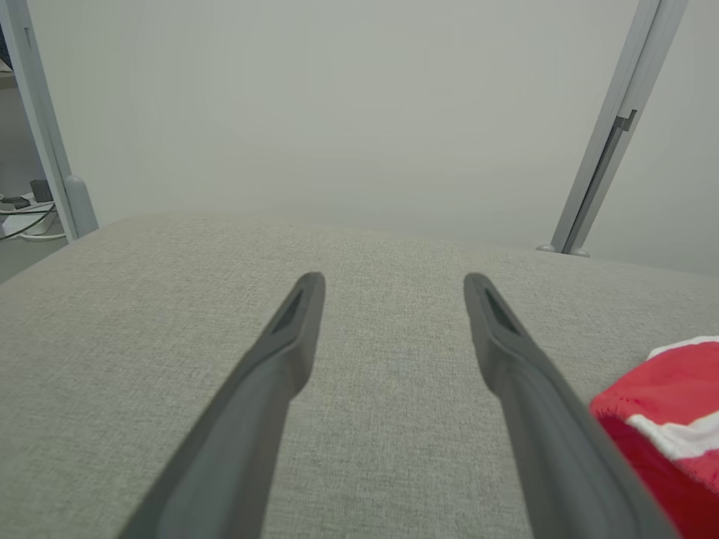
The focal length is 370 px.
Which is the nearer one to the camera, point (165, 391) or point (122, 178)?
point (165, 391)

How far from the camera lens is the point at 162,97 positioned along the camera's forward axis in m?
0.692

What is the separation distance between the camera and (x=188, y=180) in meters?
0.773

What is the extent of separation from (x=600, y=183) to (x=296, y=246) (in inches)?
22.38

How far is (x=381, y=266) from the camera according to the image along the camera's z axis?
341 mm

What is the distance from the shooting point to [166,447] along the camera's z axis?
0.192 m

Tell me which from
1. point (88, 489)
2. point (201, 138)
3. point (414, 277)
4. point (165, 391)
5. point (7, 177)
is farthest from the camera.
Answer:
point (7, 177)

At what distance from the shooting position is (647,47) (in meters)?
0.489

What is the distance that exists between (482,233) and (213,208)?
55.2cm

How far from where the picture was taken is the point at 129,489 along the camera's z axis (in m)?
0.176

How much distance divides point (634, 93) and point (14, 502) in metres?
0.793

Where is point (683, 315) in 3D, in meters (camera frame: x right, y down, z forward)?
(0.291, 0.042, 0.293)

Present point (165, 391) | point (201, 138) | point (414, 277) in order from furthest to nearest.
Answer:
point (201, 138) > point (414, 277) > point (165, 391)

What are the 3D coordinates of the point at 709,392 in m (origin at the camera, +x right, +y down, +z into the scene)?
(0.203, 0.073, 0.187)

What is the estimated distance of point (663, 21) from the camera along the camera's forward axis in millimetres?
465

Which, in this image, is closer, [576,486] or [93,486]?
[576,486]

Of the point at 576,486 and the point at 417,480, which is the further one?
the point at 417,480

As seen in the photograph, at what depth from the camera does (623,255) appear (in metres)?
0.669

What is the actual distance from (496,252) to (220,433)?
1.193 ft

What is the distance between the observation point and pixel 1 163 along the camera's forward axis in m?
1.285

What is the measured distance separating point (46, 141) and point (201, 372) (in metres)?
0.837

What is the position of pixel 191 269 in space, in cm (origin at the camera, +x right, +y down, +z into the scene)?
(-14.1, -0.1, 32.9)

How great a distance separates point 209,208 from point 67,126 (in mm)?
314
